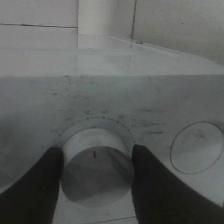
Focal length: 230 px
**Question:** To pick up the round button at (197,146), how wide is it across?
A) 3.5 cm
B) 1.8 cm
**Answer:** A)

**Question:** What is the depth value of the round button at (197,146)?
A) 30.7 cm
B) 14.1 cm
**Answer:** B)

